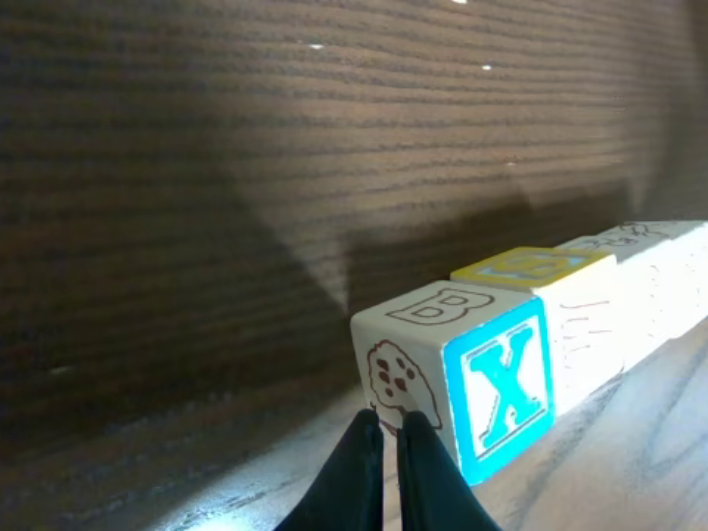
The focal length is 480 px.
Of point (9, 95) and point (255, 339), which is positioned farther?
point (255, 339)

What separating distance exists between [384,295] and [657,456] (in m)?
0.17

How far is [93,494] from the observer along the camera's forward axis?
82mm

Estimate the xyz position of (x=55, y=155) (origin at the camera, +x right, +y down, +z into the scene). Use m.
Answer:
(-0.045, -0.017, 0.076)

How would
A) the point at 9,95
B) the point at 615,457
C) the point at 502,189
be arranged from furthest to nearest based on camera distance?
the point at 615,457, the point at 502,189, the point at 9,95

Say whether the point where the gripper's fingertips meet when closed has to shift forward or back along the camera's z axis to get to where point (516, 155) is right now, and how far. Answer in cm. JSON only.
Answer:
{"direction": "forward", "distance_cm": 3.9}

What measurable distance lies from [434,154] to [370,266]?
33mm

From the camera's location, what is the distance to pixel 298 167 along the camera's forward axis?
98 millimetres

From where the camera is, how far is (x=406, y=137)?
0.11m

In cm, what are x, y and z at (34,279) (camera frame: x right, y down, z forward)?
(-4.8, 0.2, 7.6)

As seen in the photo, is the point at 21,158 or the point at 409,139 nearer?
the point at 21,158

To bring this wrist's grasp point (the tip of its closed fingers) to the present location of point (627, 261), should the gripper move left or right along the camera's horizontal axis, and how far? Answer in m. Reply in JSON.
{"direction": "right", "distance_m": 0.061}

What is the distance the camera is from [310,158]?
0.325ft

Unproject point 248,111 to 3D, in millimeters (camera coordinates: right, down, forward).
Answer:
(-20, -29, 92)

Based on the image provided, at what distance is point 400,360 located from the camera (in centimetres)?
9.3

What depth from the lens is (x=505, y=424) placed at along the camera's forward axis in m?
0.09

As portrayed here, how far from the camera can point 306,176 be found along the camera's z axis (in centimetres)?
9.9

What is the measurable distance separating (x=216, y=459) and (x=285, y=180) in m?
0.06

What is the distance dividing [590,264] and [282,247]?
0.223 feet

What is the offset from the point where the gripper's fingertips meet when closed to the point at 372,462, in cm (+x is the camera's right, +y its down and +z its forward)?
(-0.4, -0.4, -2.2)

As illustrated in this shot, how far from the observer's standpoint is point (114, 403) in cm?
8.3

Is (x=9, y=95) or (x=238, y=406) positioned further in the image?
(x=238, y=406)

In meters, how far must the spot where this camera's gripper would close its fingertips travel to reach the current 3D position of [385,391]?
0.01

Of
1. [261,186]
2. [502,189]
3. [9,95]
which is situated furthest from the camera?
[502,189]

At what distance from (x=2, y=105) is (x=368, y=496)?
0.08 m

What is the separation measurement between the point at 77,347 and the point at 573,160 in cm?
14.2

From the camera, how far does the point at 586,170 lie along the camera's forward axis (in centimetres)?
15.3
